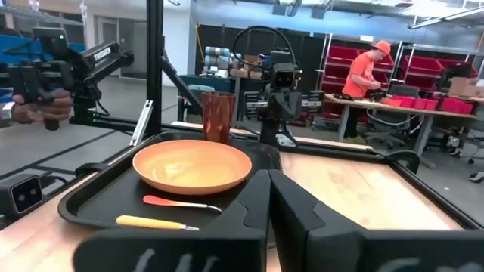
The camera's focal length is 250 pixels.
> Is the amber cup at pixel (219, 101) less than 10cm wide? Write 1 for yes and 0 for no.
1
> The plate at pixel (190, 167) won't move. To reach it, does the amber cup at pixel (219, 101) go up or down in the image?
down
